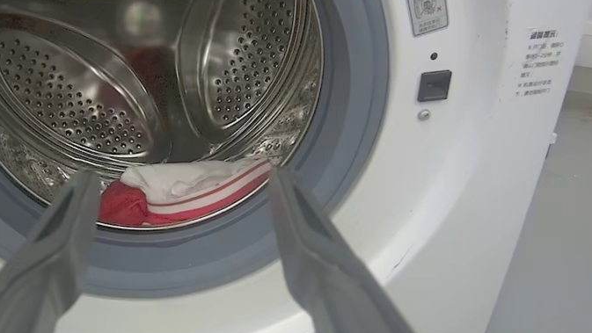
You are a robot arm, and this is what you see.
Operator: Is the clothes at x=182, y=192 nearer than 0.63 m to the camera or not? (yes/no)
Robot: yes
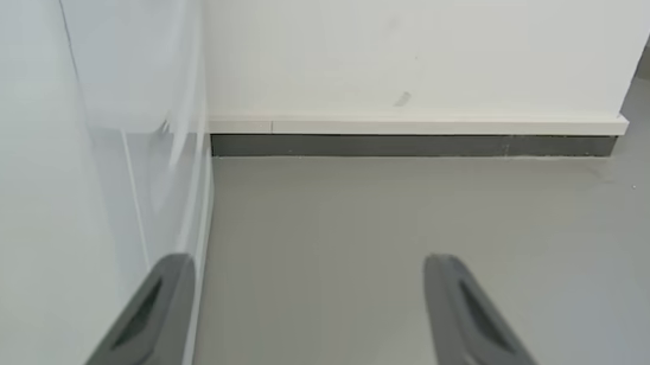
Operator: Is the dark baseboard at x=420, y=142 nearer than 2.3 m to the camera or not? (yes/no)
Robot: yes
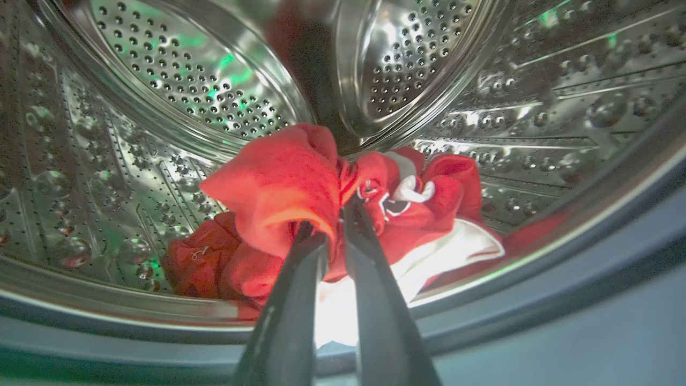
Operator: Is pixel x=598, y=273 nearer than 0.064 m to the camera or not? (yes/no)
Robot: no
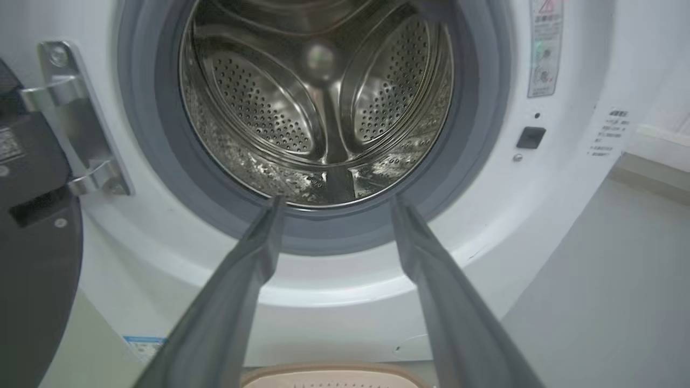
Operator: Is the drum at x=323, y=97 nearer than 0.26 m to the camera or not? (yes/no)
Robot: no
